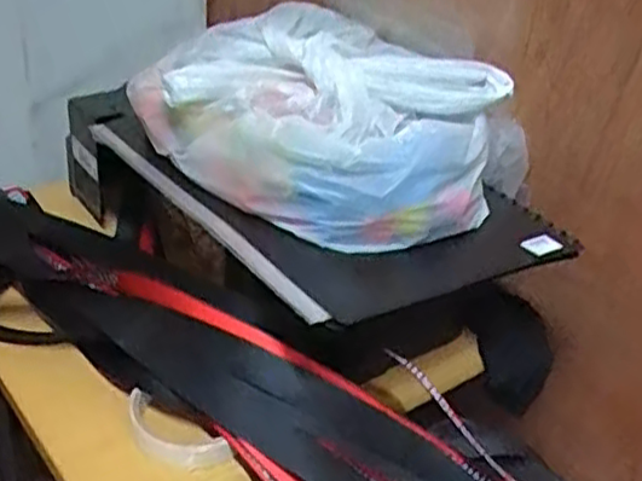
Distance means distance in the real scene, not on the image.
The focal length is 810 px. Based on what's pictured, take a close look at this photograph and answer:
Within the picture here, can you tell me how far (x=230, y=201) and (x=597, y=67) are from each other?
0.314 metres

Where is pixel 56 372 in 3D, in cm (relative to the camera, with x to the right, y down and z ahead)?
(-20.4, 10.2, 61.9)

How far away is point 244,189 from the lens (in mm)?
571

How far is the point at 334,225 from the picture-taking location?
0.549 meters

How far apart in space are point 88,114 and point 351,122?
0.292m

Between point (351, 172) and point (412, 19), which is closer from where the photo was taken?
point (351, 172)

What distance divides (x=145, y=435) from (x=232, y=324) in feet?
0.312

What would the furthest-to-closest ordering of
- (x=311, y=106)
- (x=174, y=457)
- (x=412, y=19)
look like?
1. (x=412, y=19)
2. (x=311, y=106)
3. (x=174, y=457)

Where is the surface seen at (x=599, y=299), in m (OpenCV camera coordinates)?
(0.239, 0.050, 0.696)

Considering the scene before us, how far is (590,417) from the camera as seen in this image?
749mm

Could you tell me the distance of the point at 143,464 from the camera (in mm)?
531

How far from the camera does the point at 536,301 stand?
73.3 cm

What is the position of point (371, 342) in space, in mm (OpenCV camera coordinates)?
(40, 81, 639)

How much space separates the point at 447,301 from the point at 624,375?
0.186 metres

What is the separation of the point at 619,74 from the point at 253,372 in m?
0.366

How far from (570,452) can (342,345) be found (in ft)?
0.923

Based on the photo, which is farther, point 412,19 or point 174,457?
point 412,19

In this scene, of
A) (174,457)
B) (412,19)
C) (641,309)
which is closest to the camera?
(174,457)

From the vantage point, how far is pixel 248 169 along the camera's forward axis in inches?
22.52

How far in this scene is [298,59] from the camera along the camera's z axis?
613mm

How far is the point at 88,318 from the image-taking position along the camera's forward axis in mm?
613

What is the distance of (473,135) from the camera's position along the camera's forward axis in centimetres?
59.8

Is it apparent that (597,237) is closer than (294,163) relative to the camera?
No
